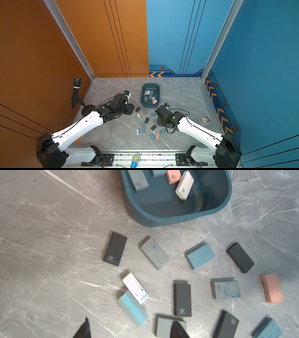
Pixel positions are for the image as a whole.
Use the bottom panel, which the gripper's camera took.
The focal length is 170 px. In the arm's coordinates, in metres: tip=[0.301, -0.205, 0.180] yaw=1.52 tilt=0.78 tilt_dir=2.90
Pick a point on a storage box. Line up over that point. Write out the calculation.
Storage box: at (157, 218)
Going straight down, the gripper lands at: (110, 305)
Offset right in the image ≈ 0.052 m
Offset up in the image ≈ 0.103 m
Image right, in the arm's axes = (cos(yaw), sin(yaw)) = (cos(1.52), sin(1.52)) = (0.051, 0.999)
Image up, in the arm's axes = (-sin(yaw), cos(yaw)) = (-0.999, 0.051)
Move = offset right × image right + offset up × image up = 0.052 × (0.051, 0.999) + 0.103 × (-0.999, 0.051) = (-0.100, 0.057) m
Goal = tip + move = (0.301, -0.205) + (-0.100, 0.057) = (0.201, -0.148) m
Distance to move = √((-0.100)² + 0.057²) = 0.115 m
Lined up before moving (within 0.02 m)? 0.115 ≥ 0.02, so no
